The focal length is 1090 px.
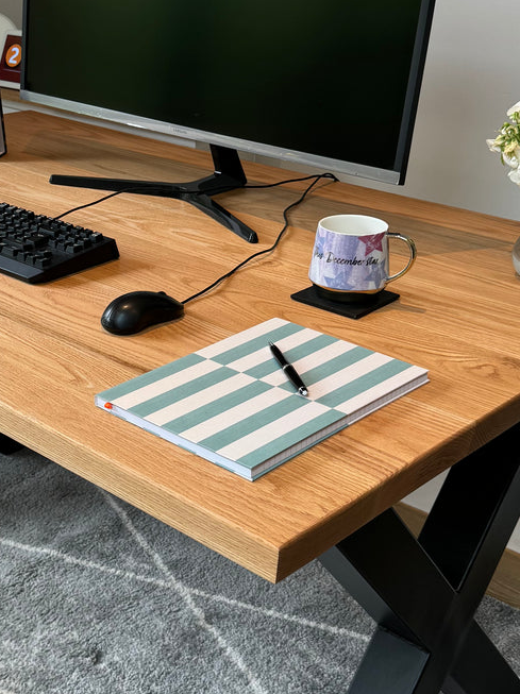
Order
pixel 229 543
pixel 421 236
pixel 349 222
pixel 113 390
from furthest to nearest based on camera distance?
pixel 421 236
pixel 349 222
pixel 113 390
pixel 229 543

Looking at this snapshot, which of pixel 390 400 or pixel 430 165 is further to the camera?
pixel 430 165

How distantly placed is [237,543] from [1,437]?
1493 mm

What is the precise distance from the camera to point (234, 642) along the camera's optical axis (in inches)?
71.7

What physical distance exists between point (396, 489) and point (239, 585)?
1.01 m

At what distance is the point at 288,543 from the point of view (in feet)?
2.95

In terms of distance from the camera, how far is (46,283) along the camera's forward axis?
1.39 meters

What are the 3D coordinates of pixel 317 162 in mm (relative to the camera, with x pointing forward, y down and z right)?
(1557, -263, 80)

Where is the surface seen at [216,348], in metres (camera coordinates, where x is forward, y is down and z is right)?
(1.22, 0.00, -0.05)

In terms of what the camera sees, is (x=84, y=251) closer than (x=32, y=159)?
Yes

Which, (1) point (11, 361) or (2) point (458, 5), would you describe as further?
(2) point (458, 5)

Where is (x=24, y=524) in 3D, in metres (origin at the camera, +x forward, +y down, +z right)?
(2.08, 0.34, -0.45)

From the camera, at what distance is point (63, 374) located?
1152 mm

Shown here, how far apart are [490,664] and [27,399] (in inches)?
34.6

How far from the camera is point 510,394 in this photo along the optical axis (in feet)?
3.81

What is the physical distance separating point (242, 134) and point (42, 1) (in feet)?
1.58

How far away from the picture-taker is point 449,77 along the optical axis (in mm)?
1990

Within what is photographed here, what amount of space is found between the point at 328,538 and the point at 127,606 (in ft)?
3.33

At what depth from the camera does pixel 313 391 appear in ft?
3.71

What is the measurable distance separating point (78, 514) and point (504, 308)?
1061mm

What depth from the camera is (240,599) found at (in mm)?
1930

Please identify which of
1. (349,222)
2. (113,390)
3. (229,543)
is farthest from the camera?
(349,222)

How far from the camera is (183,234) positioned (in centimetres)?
159
